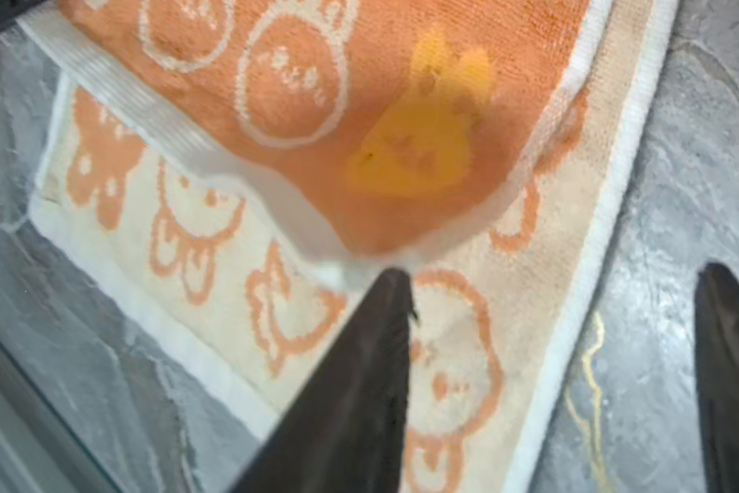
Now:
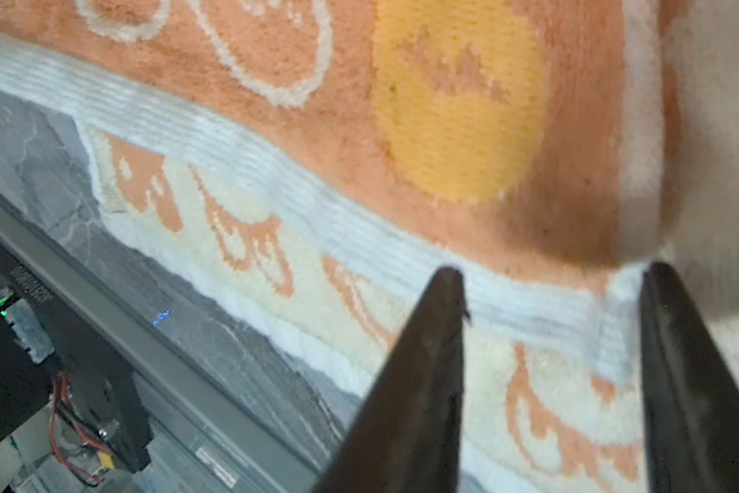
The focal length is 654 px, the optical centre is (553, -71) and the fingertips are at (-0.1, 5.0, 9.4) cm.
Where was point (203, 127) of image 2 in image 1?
[195, 139]
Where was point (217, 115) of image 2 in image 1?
[210, 136]
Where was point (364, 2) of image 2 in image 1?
[376, 106]
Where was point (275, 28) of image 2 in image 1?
[298, 100]
